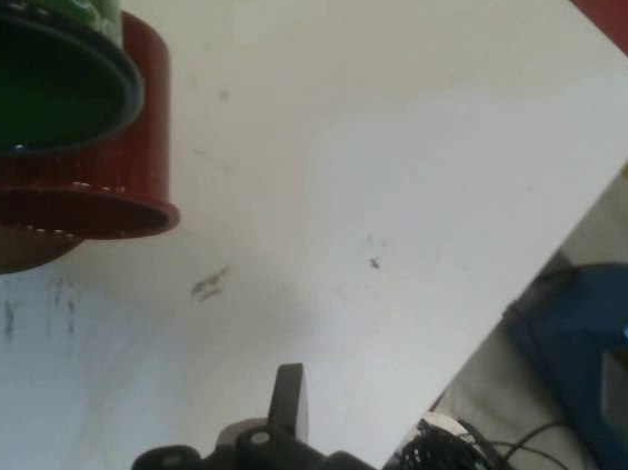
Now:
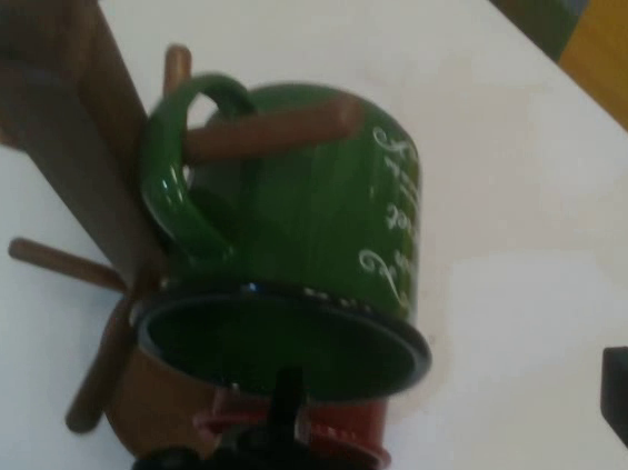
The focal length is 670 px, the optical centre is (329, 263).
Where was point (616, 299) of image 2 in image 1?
[411, 38]
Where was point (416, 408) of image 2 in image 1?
[221, 173]
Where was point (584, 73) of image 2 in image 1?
out of view
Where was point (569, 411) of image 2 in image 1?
[370, 156]
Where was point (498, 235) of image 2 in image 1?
out of view
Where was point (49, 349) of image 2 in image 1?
out of view
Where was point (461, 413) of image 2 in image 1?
[267, 172]
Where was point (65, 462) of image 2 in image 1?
out of view
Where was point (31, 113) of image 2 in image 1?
out of view
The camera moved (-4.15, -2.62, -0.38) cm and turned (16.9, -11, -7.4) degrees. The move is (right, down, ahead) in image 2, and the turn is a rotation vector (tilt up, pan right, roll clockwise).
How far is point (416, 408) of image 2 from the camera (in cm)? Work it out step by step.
In image 1: (221, 173)
Lens distortion: small
Corrected for the turn = (221, 173) rotated by (-16.9, 11, 7.4) degrees = (351, 367)
Disparity in x = 351 - 416 = -65 px
Pixels from centre = 351 - 329 = 22 px
Depth = (focal length * move right - pixels from centre * move ahead) / disparity = (670 * (-4.15) - 22 * (-0.38)) / (-65) = (-2780.5 - (-8.36)) / (-65) = -2772.14 / (-65) = 42.6 cm
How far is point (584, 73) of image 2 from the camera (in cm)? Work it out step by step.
In image 1: out of view, so can't triangulate
Depth: about 89.9 cm
